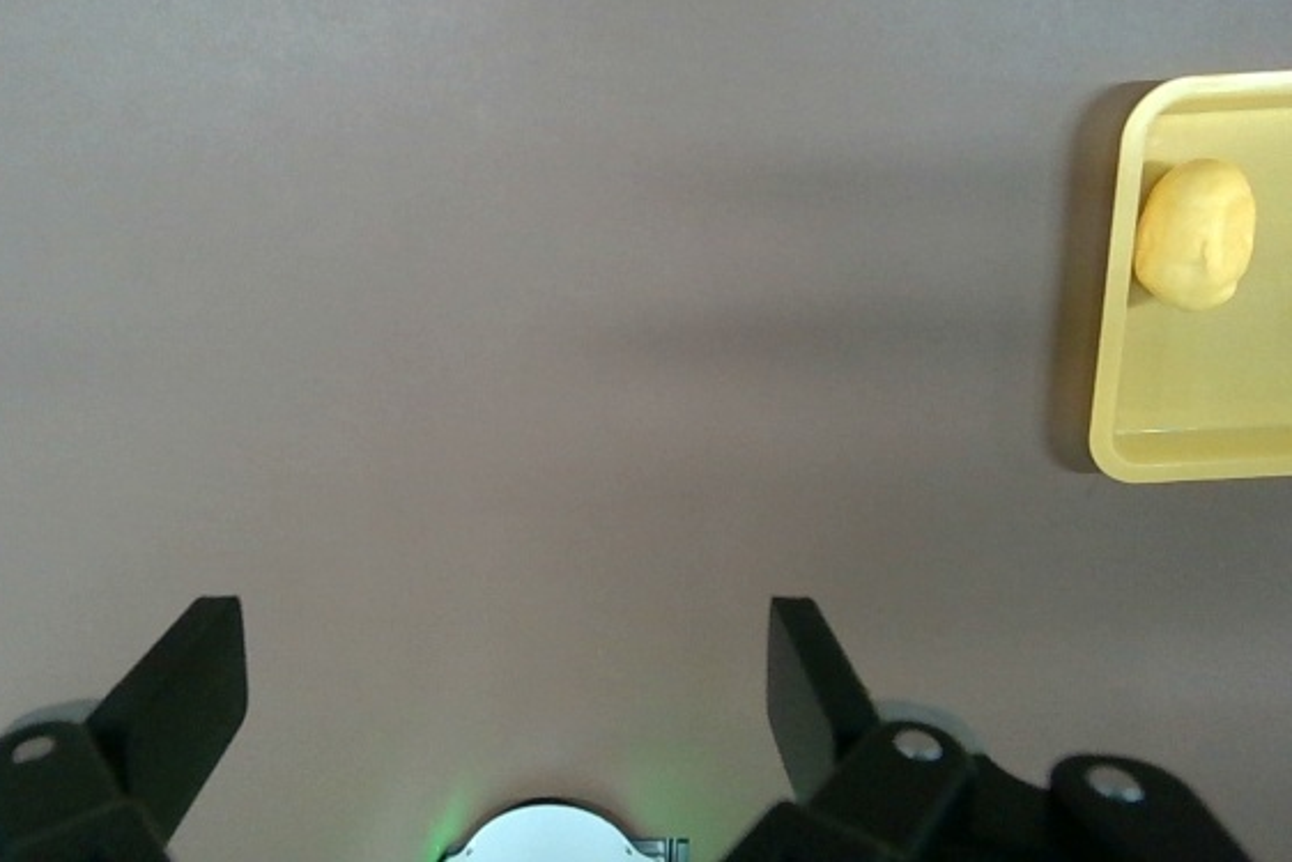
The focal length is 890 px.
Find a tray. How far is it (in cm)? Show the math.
Pixel: (1191, 389)
Edge pixels: (1190, 77), (1190, 479)
Size in pixels = 479 − 77 = 402 px
True size ≈ 25.9 cm
Distance = focal length × true size ÷ size in pixels = 890 × 25.9 ÷ 402 = 57.3 cm
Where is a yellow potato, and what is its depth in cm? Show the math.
Pixel: (1196, 224)
Edge pixels: (1186, 309), (1204, 160)
Size in pixels = √((1204 − 1186)² + (309 − 160)²) = 150 px
True size ≈ 8.7 cm
Distance = focal length × true size ÷ size in pixels = 890 × 8.7 ÷ 150 = 51.6 cm
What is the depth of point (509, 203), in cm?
56.4
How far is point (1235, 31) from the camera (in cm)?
52.9
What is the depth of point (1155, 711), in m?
0.646
